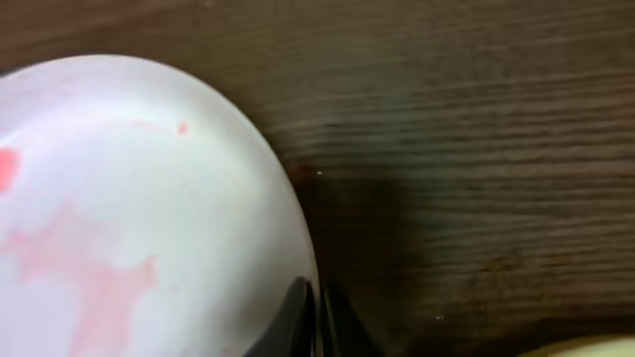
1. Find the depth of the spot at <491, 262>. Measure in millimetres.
Approx. 114 mm.
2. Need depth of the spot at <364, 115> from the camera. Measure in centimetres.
Approx. 12.3 cm.
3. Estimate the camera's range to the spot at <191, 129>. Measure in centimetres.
Approx. 12.5 cm.
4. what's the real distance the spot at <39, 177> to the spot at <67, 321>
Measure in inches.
Approx. 2.4 in.
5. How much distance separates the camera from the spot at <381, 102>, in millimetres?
Approx. 122 mm.
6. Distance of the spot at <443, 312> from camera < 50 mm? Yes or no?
No.
